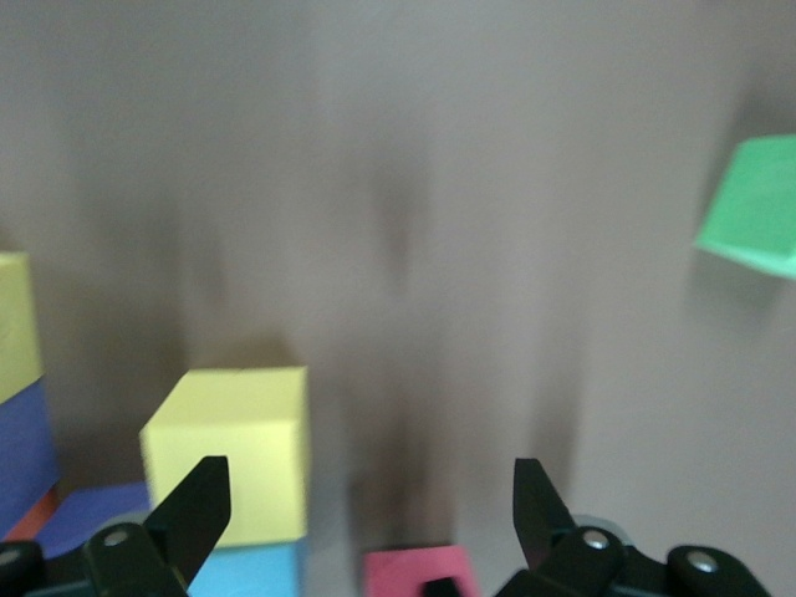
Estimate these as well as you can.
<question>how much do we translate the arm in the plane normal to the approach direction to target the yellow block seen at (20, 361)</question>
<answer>Move 16.9 cm to the left and 3.0 cm up.</answer>
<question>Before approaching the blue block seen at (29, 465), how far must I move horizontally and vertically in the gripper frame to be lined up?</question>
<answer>Aligning the claw with the blue block seen at (29, 465) in the tool frame takes 17.0 cm to the left and 2.2 cm down.</answer>
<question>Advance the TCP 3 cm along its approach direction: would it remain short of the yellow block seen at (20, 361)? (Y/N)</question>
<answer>Y</answer>
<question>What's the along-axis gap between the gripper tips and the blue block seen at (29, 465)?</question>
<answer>Approx. 6.5 cm.</answer>
